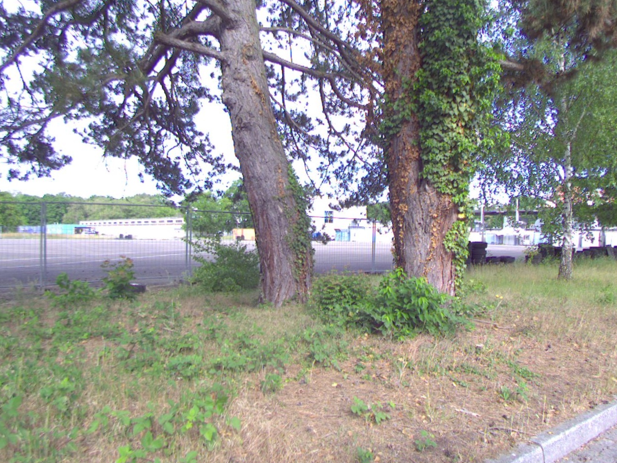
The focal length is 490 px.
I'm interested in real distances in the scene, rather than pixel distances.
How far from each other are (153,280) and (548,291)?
33.2 feet

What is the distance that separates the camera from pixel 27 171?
38.7 feet

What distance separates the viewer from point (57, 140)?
11.2 m

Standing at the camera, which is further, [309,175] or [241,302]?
[309,175]

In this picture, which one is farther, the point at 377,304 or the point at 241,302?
the point at 241,302

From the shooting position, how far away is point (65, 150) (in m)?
11.3

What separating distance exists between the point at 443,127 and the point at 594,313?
13.3ft

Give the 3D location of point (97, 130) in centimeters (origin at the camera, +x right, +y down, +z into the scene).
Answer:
(-635, -292, 1488)

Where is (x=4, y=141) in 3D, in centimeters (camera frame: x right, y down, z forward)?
(-674, -192, 1097)

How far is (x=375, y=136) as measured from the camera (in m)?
6.54

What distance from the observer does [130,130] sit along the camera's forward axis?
42.1 feet

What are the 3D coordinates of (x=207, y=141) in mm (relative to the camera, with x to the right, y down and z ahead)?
(-2777, -2398, 13655)

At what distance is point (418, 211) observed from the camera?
609cm

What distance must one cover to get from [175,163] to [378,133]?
31.7 feet

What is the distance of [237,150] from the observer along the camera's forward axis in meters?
7.52

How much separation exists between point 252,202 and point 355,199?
749 centimetres

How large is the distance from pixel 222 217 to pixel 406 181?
712 cm

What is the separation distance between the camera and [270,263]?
284 inches

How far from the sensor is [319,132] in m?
12.4

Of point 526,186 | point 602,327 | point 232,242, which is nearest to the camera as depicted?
point 602,327

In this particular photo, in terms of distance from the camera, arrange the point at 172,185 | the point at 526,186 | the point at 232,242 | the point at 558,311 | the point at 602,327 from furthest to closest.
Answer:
the point at 526,186, the point at 172,185, the point at 232,242, the point at 558,311, the point at 602,327

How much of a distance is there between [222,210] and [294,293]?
7.13 metres

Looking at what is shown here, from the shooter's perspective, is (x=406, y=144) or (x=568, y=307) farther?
(x=568, y=307)
